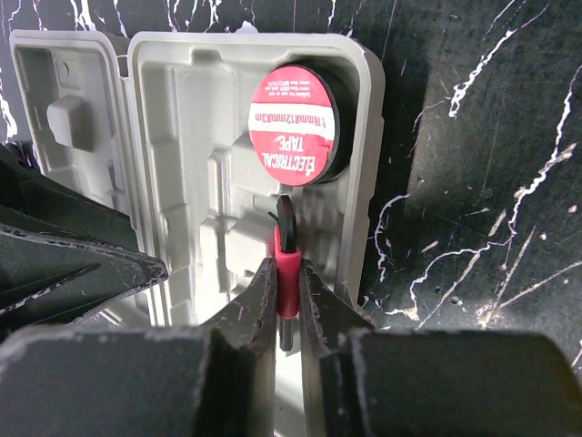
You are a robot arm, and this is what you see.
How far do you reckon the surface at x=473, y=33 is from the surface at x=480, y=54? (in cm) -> 0.6
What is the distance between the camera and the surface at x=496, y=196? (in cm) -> 11.5
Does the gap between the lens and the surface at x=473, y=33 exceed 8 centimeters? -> Yep
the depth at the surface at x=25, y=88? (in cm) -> 24.3
